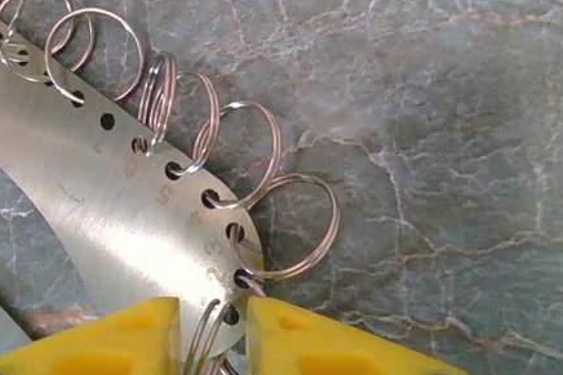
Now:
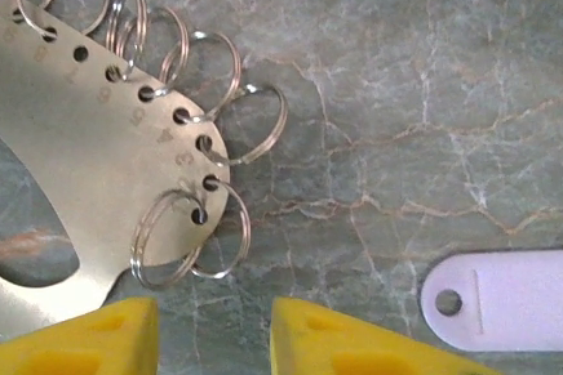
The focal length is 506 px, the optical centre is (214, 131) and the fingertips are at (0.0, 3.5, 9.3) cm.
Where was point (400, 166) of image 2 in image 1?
[501, 286]
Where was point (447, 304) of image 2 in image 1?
out of view
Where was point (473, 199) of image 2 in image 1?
out of view
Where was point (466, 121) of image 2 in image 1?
out of view
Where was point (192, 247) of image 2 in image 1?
[224, 347]
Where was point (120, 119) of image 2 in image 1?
[147, 196]
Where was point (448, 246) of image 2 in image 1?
out of view
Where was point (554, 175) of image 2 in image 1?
out of view
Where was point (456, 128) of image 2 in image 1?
out of view
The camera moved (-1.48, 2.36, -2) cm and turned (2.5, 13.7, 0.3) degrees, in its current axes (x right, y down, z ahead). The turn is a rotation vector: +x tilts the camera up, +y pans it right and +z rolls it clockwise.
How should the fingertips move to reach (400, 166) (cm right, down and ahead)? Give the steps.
In image 1: (501, 286)
Lens distortion: small
Corrected for the turn = (501, 286) rotated by (-2.5, -13.7, -0.3) degrees = (361, 293)
Parallax in y = 293 - 166 = 127 px
Pixels from centre = 293 - 131 = 162 px
Depth = (focal length * move down - pixels from centre * move ahead) / parallax = (506 * 2.36 - 162 * (-2)) / 127 = (1194.16 - (-324)) / 127 = 1518.16 / 127 = 12.0 cm
Right of the camera = (x - centre x) * depth / focal length = (400 - 214) * 12.0 / 506 = 4.4 cm
Down from the camera = (y - centre y) * depth / focal length = (166 - 131) * 12.0 / 506 = 0.8 cm
From the fingertips = (right, down, depth) - fingertips = (4.4, 0.8, 12.0) - (0.0, 3.5, 9.3) = (4.4, -2.7, 2.7) cm
Between the fingers? no
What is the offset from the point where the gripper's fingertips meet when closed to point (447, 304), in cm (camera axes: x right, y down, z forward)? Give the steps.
In image 1: out of view, so can't triangulate
Depth ≈ 11.6 cm
Right of the camera = (x - centre x) * depth / focal length = (447 - 214) * 11.6 / 506 = 5.3 cm
Down from the camera = (y - centre y) * depth / focal length = (304 - 131) * 11.6 / 506 = 4.0 cm
From the fingertips = (right, down, depth) - fingertips = (5.3, 4.0, 11.6) - (0.0, 3.5, 9.3) = (5.3, 0.5, 2.3) cm
Between the fingers? no
